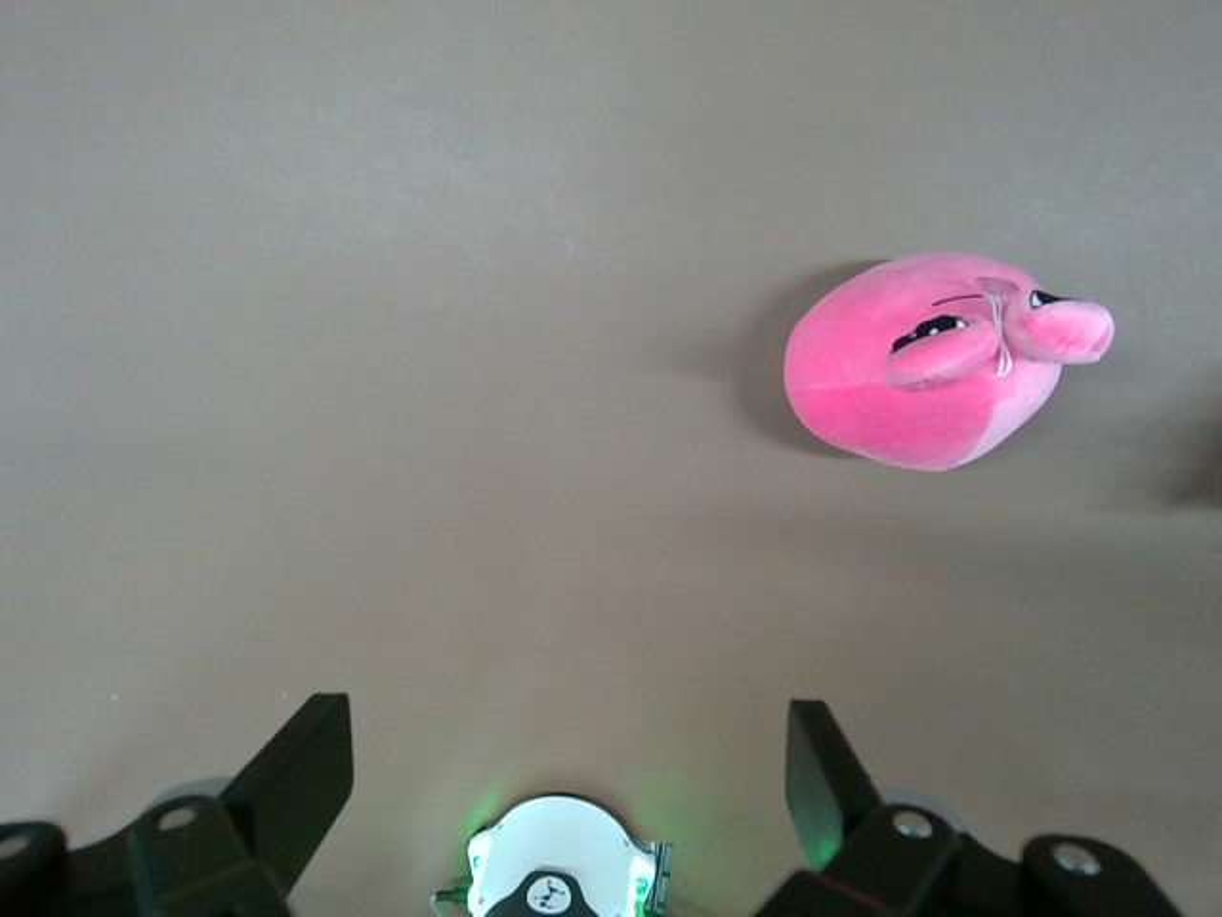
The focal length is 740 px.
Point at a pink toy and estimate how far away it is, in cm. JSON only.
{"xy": [927, 358], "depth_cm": 40.0}
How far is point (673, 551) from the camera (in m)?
0.624
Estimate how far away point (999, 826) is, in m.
0.658
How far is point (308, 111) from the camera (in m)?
0.564
